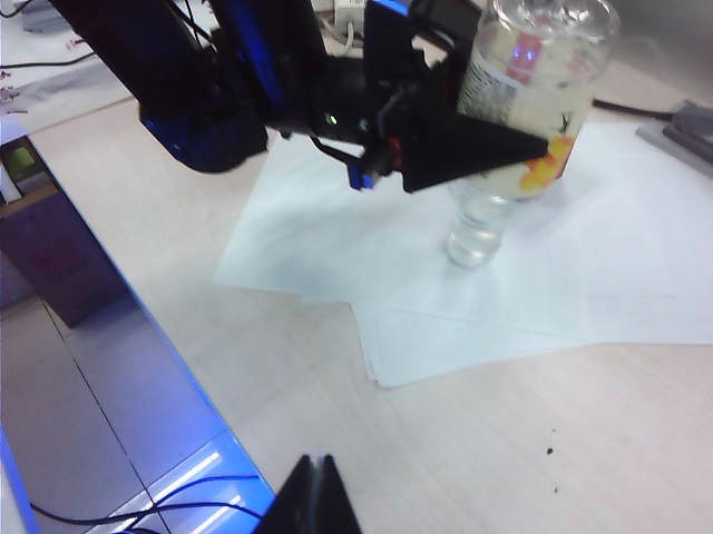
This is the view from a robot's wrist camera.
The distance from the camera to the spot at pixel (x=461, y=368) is thirty-six centimetres.
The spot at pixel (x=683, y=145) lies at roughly fifty-one centimetres from the camera.
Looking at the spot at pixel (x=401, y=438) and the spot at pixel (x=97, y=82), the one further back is the spot at pixel (x=97, y=82).
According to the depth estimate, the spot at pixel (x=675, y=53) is fifty-seven centimetres from the camera.
